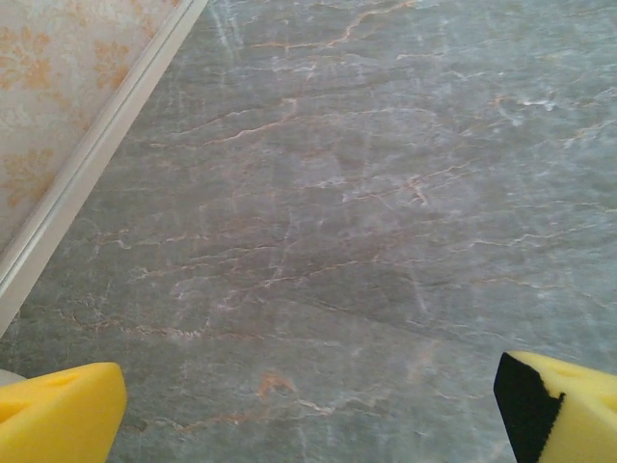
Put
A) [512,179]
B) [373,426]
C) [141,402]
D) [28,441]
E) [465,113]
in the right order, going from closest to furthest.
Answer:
[28,441], [373,426], [141,402], [512,179], [465,113]

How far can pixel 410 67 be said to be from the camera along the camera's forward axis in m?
0.28

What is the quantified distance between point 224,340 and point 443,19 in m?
0.29

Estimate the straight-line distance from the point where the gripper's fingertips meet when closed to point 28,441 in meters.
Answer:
0.06

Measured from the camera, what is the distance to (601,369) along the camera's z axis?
17.6 cm

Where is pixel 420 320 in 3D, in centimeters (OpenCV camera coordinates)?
(6.1, 4.6, 19.8)

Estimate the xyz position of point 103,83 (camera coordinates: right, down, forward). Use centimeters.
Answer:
(-20.1, -15.0, 37.8)

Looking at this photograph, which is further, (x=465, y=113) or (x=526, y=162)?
(x=465, y=113)

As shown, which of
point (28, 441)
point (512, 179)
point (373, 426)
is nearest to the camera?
point (28, 441)

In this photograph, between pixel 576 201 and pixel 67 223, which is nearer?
pixel 576 201

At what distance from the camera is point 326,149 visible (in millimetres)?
259

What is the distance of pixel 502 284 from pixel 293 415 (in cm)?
12.8

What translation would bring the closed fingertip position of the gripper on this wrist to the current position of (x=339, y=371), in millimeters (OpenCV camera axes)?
(17, 36, 99)

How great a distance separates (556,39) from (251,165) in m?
0.24

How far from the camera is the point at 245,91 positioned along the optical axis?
29.8 centimetres

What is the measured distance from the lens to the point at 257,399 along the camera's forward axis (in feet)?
0.63

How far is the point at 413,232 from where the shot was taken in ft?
0.73

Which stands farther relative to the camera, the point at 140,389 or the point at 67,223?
the point at 67,223

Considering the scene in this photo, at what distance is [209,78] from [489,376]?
288 mm

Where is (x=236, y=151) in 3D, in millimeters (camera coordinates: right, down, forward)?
(-48, -57, 270)

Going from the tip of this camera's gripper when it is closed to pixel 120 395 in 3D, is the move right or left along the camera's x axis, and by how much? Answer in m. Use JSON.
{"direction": "left", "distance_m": 0.047}

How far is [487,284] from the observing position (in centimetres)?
20.2

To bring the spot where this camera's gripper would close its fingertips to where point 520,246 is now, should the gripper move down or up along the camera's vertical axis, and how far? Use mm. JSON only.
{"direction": "up", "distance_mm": 27}

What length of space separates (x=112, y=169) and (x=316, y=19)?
0.693 ft

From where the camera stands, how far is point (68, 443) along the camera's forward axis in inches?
2.98

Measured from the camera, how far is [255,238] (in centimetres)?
23.5

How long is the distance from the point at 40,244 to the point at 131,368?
0.12 meters
